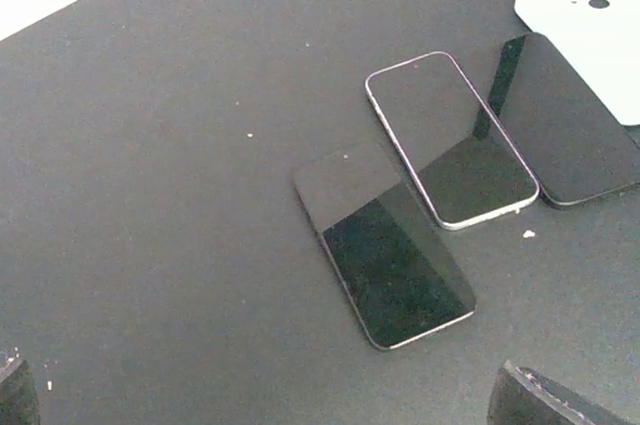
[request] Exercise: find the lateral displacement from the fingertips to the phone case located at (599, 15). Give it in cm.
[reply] 26.4 cm right.
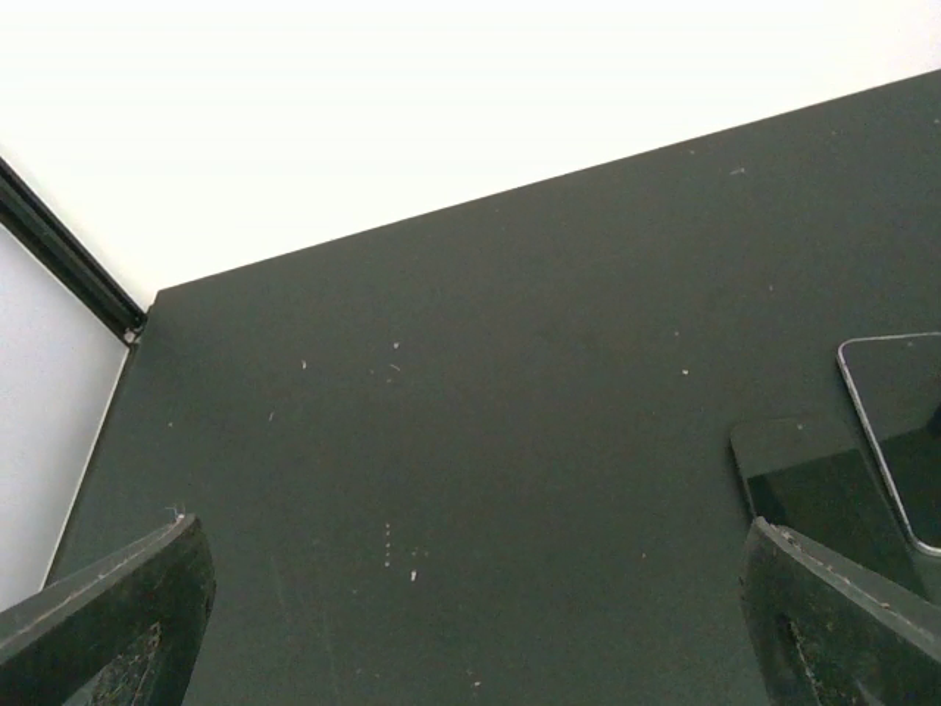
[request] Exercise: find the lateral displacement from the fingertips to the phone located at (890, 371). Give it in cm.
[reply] 27.2 cm right.
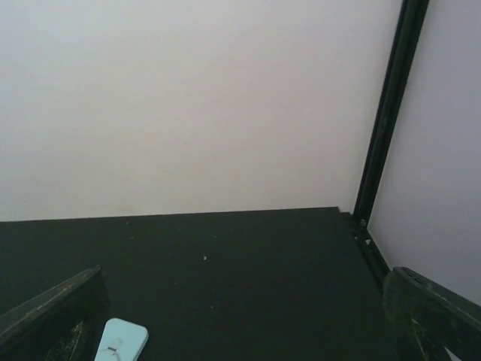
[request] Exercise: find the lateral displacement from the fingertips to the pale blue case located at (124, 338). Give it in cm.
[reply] 17.9 cm left.
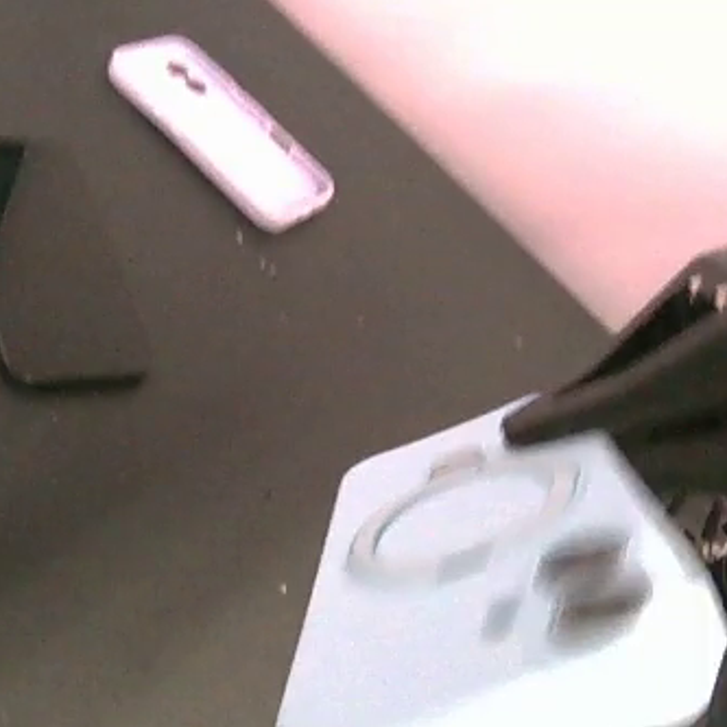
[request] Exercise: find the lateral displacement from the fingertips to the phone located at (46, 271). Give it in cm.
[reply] 13.1 cm left.
